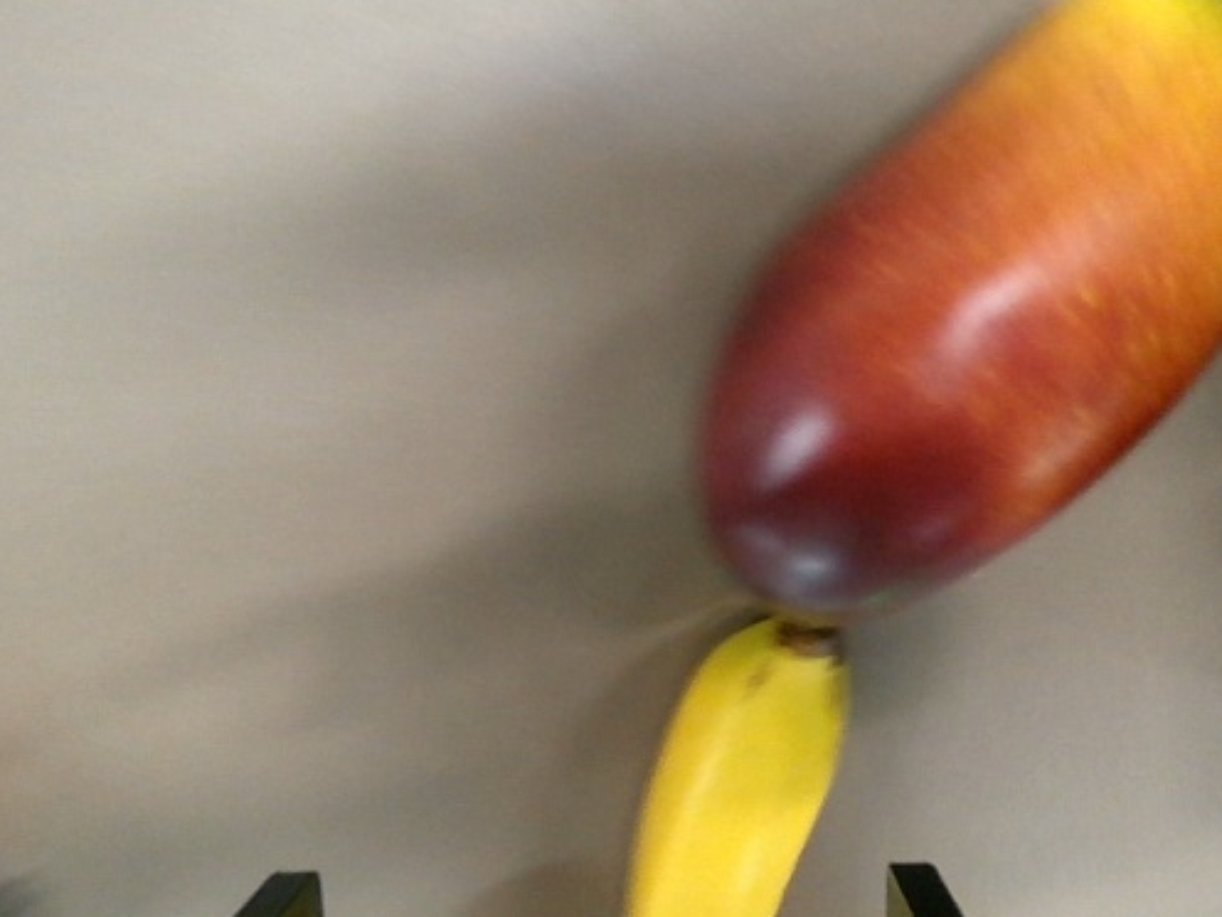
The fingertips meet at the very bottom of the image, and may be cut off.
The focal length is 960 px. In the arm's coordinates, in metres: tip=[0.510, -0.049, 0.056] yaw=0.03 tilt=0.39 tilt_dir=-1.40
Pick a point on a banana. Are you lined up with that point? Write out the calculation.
Banana: pixel (728, 888)
Spot straight below the gripper: (607, 658)
Gap right in the image: about 0.024 m
Gap up in the image: about -0.039 m
Image right, in the arm's axes = (cos(yaw), sin(yaw)) = (cos(0.03), sin(0.03)) = (1.000, 0.030)
Image up, in the arm's axes = (-sin(yaw), cos(yaw)) = (-0.030, 1.000)
Move = gap right * image right + gap up * image up = 0.024 * (1.000, 0.030) + (-0.039) * (-0.030, 1.000) = (0.025, -0.038) m
Goal = tip + move = (0.510, -0.049) + (0.025, -0.038) = (0.535, -0.087) m
Length of the move = sqrt(0.025^2 + (-0.038)^2) = 0.045 m
Lined up (within 0.02 m)? 0.045 >= 0.02, so no
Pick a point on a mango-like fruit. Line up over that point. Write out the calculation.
Mango-like fruit: pixel (996, 297)
Spot straight below the gripper: (607, 658)
Gap right in the image: about 0.061 m
Gap up in the image: about 0.096 m
Image right, in the arm's axes = (cos(yaw), sin(yaw)) = (cos(0.03), sin(0.03)) = (1.000, 0.030)
Image up, in the arm's axes = (-sin(yaw), cos(yaw)) = (-0.030, 1.000)
Move = gap right * image right + gap up * image up = 0.061 * (1.000, 0.030) + 0.096 * (-0.030, 1.000) = (0.058, 0.098) m
Goal = tip + move = (0.510, -0.049) + (0.058, 0.098) = (0.568, 0.049) m
Length of the move = sqrt(0.058^2 + 0.098^2) = 0.114 m
Lined up before moving (within 0.02 m)? 0.114 >= 0.02, so no
